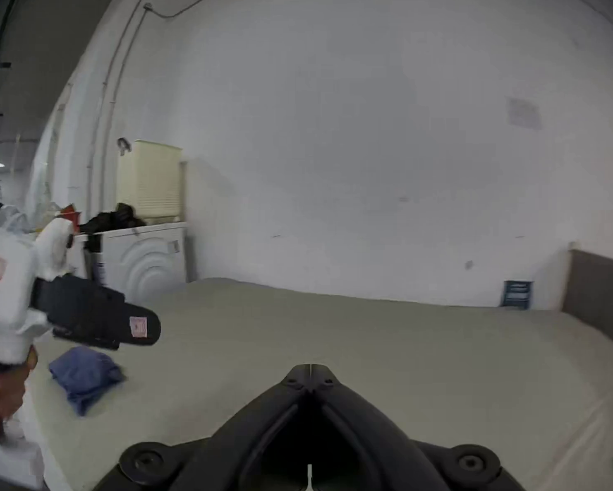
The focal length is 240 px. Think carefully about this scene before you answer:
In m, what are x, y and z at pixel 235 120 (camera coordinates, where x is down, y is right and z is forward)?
(-0.772, -0.433, 1.286)

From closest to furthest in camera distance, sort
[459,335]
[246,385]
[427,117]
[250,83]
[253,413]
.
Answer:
[253,413] → [246,385] → [459,335] → [427,117] → [250,83]

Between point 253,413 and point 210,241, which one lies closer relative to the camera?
point 253,413

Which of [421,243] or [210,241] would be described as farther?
[210,241]

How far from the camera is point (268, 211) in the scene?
4.134 feet

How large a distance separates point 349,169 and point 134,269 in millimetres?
1193

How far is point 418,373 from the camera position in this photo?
0.477 m

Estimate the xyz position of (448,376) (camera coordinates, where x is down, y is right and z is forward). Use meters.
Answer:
(0.316, 0.350, 0.446)

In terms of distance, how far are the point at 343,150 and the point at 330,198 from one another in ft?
0.822

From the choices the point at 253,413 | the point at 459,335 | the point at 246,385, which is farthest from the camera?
the point at 459,335

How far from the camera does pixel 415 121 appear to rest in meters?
0.945

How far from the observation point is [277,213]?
1.241 m

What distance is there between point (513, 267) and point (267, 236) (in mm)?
1285

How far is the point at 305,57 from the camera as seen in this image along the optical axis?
42.97 inches

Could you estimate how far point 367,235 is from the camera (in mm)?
1086

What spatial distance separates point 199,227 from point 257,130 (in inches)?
28.02

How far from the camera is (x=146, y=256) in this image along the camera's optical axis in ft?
3.550

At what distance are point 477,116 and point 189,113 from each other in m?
1.777

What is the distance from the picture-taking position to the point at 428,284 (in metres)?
0.999

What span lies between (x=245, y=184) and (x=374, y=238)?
773 mm

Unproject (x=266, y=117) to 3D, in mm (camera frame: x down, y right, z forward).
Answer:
(-730, -232, 1215)

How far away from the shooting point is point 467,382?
0.409 metres

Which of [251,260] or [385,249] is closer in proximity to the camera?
[385,249]
